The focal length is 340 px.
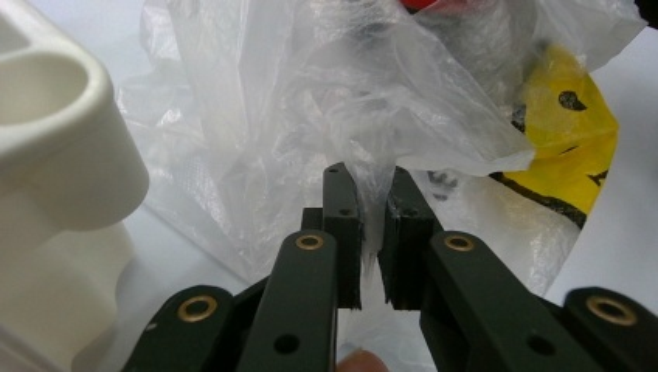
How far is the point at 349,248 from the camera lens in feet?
0.24

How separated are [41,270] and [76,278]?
15mm

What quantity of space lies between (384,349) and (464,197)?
0.232ft

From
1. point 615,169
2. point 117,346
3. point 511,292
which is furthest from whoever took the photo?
point 615,169

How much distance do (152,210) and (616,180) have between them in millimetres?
216

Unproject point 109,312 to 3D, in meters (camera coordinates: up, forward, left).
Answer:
(-0.037, 0.098, 0.065)

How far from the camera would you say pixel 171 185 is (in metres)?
0.13

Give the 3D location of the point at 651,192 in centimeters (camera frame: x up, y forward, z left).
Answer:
(-0.3, 16.7, -16.0)

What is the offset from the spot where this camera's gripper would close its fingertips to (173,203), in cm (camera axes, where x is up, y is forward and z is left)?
(0.1, 1.0, 6.7)

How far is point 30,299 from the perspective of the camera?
0.06 meters

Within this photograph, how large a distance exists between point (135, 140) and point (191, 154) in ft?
0.08

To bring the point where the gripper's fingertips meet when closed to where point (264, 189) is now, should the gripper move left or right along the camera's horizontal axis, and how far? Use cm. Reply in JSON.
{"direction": "left", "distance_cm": 3.4}

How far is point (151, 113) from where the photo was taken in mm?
150

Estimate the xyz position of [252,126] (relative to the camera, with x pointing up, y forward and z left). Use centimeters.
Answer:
(2.5, 13.9, 3.2)

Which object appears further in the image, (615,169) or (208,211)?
(615,169)

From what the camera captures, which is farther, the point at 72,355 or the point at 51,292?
the point at 72,355

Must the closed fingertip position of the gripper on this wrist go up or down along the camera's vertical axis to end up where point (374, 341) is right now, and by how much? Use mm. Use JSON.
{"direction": "down", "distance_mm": 39}

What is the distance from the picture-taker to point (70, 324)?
0.08 m

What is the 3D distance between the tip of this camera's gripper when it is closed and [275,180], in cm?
3.4

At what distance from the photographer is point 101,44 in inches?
7.04

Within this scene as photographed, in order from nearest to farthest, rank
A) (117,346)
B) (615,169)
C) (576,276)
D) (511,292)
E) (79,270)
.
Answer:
1. (511,292)
2. (79,270)
3. (117,346)
4. (576,276)
5. (615,169)

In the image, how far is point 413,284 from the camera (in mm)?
77

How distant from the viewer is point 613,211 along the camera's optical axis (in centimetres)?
15.7

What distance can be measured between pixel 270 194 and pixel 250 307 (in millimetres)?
66

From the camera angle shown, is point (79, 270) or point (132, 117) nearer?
point (79, 270)

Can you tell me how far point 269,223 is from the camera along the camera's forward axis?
0.12 meters
